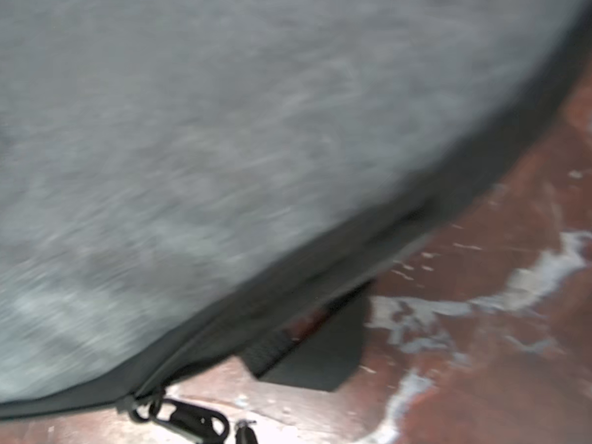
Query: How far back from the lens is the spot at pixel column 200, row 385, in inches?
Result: about 6.1in
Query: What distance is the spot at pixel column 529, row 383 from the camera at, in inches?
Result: about 6.3in
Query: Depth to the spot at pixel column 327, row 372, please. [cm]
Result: about 15.3cm
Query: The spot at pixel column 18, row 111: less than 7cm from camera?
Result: nope
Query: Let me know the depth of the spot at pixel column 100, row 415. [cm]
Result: about 15.3cm
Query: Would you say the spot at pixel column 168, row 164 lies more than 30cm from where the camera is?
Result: nope
